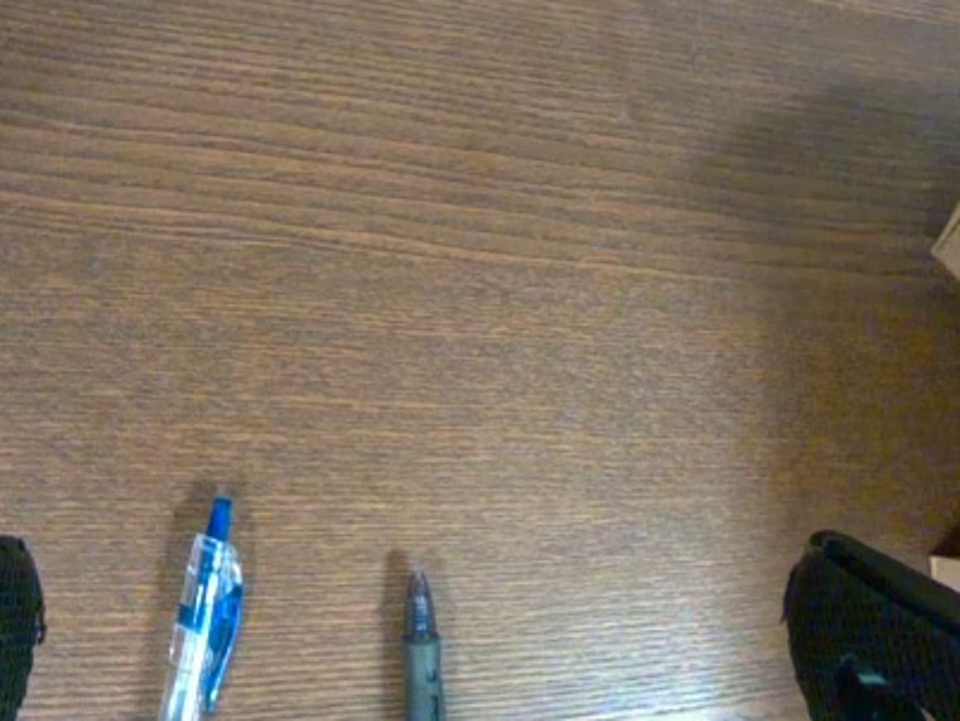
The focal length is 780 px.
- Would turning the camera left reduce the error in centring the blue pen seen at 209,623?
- yes
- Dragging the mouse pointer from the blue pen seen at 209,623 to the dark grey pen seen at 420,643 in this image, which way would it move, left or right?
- right
